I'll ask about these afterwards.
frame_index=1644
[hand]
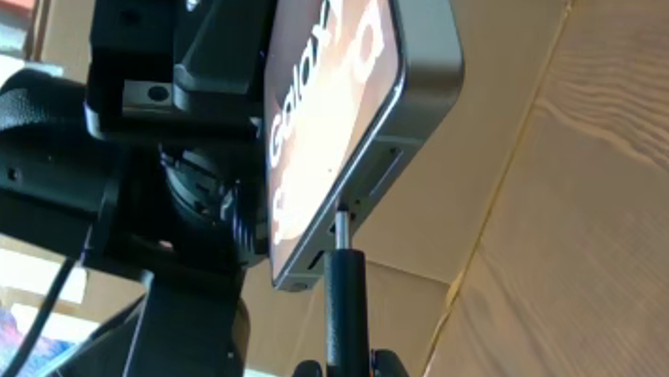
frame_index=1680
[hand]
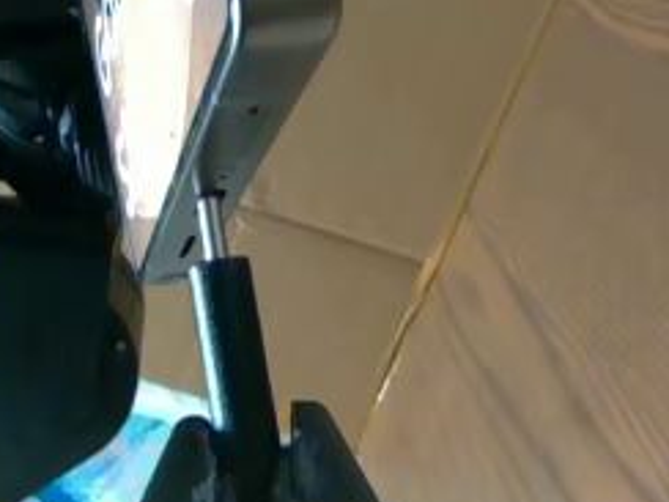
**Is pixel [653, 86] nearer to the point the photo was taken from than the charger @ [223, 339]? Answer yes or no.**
no

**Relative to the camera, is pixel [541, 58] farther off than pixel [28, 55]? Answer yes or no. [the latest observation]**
yes

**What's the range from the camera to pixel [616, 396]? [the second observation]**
50.4 centimeters

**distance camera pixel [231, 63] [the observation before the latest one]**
15.6 centimeters

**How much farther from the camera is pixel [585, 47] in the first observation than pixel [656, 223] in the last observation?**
13.3 centimeters

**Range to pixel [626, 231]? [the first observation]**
47.3 centimeters

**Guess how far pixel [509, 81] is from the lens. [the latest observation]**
76.4 centimeters

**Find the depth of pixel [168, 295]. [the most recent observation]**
82.6 centimeters

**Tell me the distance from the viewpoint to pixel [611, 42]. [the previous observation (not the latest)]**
58.9 centimeters

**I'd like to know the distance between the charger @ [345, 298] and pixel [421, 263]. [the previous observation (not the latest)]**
73.2 centimeters

